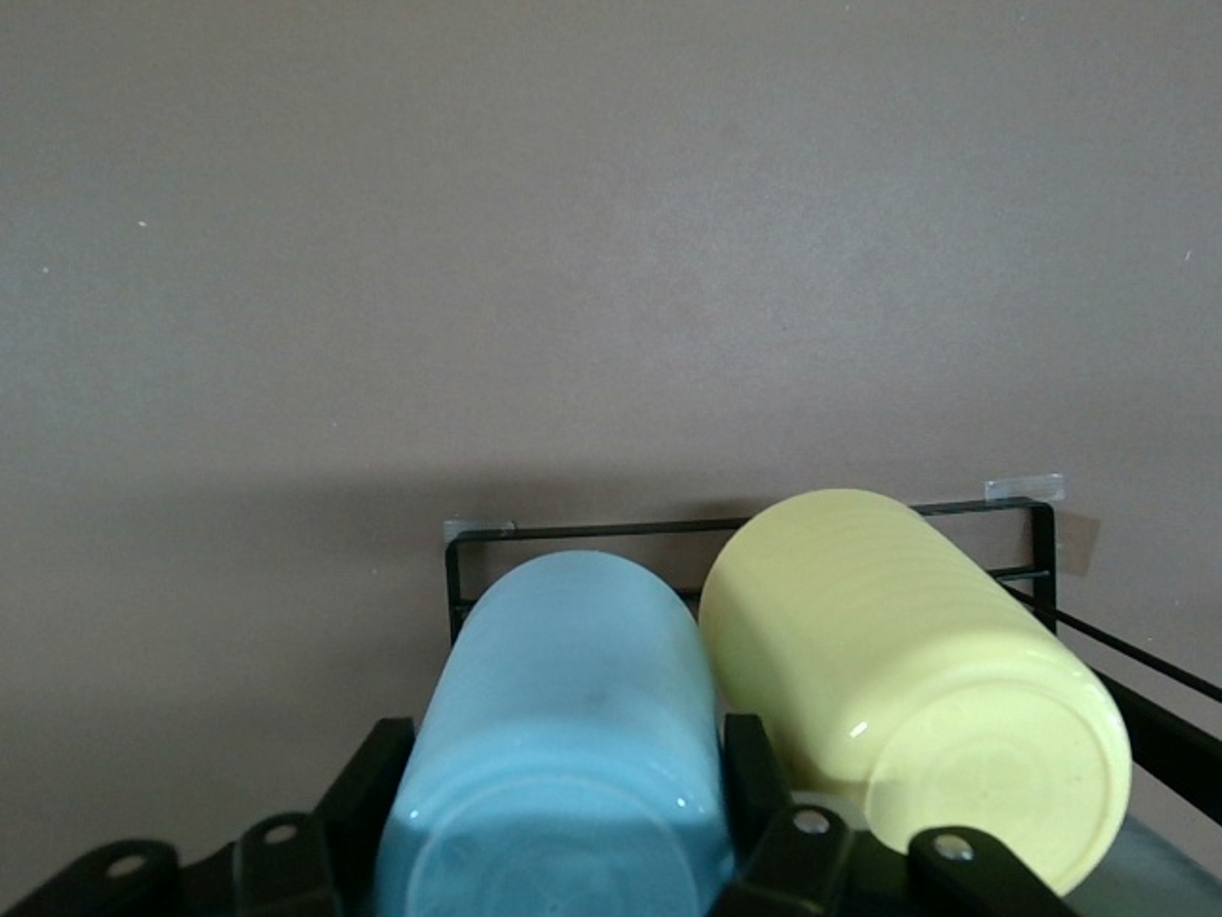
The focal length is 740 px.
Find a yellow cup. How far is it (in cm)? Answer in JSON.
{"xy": [909, 692], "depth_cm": 12.4}
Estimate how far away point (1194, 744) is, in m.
0.183
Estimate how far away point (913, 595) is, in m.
0.142
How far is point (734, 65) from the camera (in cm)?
26.8
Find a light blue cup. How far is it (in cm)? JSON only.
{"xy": [562, 784], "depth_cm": 10.9}
